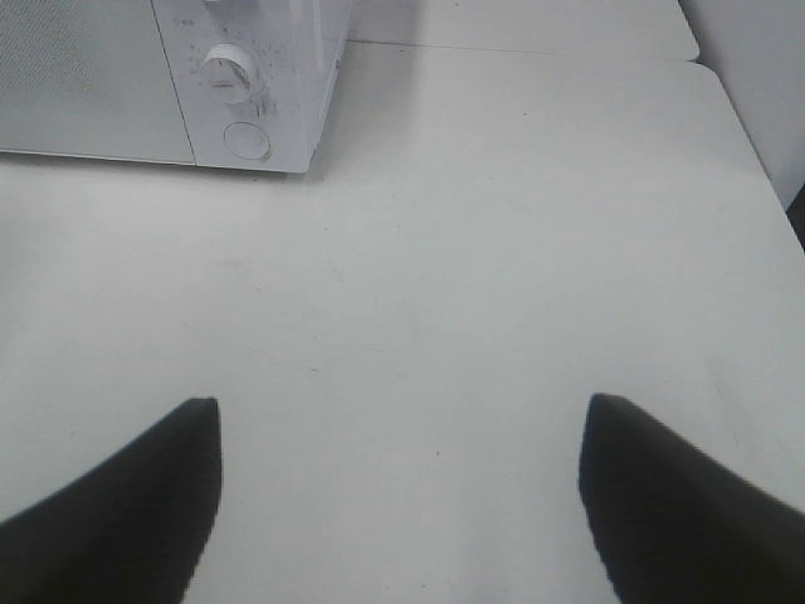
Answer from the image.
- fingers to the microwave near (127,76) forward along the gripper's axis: 388 millimetres
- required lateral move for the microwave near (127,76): left
